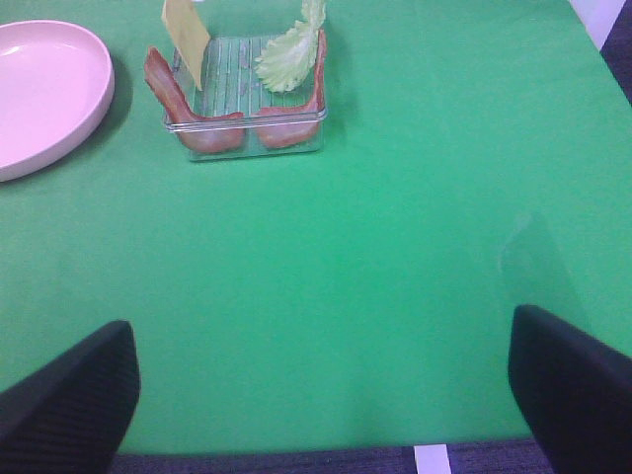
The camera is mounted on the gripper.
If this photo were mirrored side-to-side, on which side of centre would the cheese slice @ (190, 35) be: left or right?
right

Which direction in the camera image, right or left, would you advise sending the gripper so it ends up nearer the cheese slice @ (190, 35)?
left

